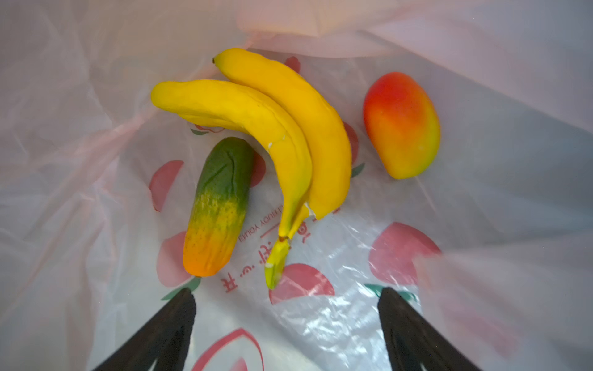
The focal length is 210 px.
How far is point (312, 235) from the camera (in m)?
0.20
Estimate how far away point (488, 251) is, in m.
0.16
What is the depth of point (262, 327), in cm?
19.0
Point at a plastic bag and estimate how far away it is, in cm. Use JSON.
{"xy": [481, 192], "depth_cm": 17.3}
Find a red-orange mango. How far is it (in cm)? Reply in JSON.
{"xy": [401, 125], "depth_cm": 16.0}
